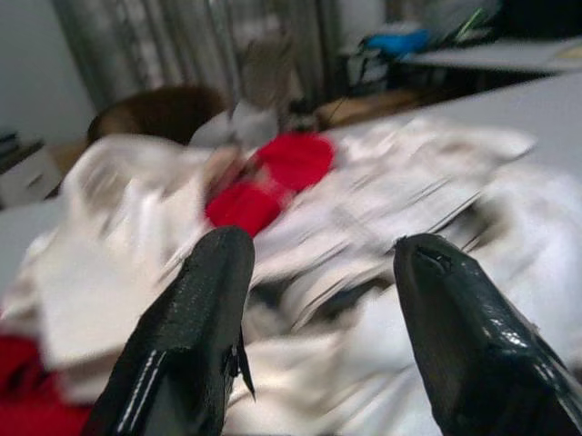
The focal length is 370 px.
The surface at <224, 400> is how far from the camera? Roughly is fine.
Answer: about 8 cm
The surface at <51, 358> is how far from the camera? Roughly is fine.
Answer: about 14 cm
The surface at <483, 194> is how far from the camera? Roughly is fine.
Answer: about 25 cm
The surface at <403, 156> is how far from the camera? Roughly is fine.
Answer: about 46 cm
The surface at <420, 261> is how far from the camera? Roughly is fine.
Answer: about 8 cm
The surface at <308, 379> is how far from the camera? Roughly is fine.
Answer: about 16 cm
